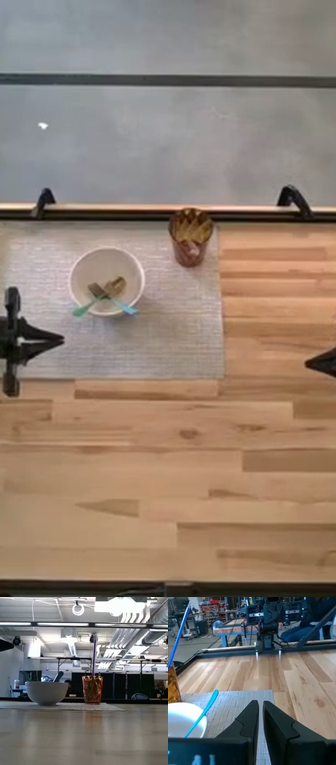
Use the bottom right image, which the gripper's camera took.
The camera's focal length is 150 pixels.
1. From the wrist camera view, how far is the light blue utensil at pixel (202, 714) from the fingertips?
7 in
